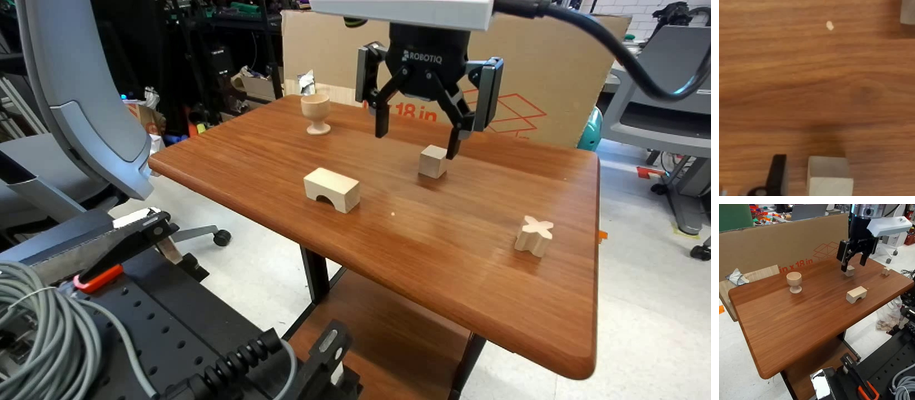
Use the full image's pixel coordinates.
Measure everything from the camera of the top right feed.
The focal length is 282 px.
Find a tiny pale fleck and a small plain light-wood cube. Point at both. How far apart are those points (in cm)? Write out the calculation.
Tiny pale fleck: pixel (829, 26), depth: about 17.6 cm
Small plain light-wood cube: pixel (830, 195), depth: about 18.5 cm
Difference in the image plane: about 10.8 cm
Depth difference = 18.5 - 17.6 = 0.9 cm
Straight-line distance = sqrt(difference in the image plane^2 + depth difference^2) = sqrt(10.8^2 + 0.9^2) = 10.8 cm
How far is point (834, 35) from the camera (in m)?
0.18
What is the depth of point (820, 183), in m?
0.18
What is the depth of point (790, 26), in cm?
17.5
